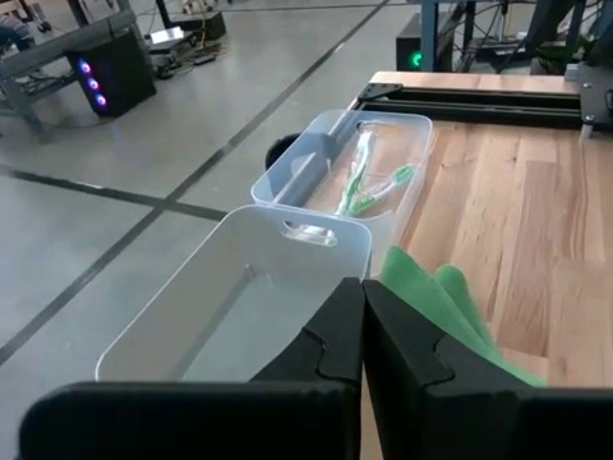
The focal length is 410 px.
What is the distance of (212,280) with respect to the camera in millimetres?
369

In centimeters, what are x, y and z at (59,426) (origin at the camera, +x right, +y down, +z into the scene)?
(-2.1, 1.7, 3.6)

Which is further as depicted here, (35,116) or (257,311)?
(35,116)

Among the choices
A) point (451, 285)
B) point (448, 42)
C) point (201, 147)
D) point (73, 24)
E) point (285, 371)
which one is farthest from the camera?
point (73, 24)

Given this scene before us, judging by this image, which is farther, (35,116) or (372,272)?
(35,116)

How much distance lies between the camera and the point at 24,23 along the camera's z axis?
3.085 metres

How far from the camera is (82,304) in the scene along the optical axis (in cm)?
171.0

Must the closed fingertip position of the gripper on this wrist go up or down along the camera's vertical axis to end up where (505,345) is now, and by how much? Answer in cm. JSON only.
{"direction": "down", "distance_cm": 7.3}

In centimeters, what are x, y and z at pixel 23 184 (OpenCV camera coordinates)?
(-176.6, -28.3, 263.6)

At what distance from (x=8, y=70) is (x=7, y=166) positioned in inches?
26.05

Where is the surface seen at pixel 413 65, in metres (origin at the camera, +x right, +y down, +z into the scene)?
(0.544, -0.835, 2.084)

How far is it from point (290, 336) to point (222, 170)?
7.047 ft

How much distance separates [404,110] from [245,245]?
377 millimetres

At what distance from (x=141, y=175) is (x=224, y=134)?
0.605 meters

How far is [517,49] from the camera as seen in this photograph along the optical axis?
247.4 cm

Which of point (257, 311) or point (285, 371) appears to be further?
point (257, 311)

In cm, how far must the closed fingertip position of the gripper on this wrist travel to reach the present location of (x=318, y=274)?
28.4

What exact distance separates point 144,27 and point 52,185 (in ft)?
9.334

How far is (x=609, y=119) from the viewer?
1.669 feet

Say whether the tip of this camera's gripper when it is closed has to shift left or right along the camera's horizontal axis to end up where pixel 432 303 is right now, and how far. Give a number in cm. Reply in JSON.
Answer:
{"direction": "right", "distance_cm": 9.0}

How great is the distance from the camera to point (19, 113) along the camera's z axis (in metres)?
3.059

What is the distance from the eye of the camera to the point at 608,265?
0.366 meters

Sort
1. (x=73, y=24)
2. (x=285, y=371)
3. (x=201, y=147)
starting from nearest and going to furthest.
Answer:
(x=285, y=371), (x=201, y=147), (x=73, y=24)

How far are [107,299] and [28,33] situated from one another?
98.52 inches

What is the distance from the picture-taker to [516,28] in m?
2.810

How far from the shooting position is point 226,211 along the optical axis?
6.813 feet

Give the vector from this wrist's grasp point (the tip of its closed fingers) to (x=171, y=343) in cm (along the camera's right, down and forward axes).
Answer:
(-12.1, 7.0, 22.1)
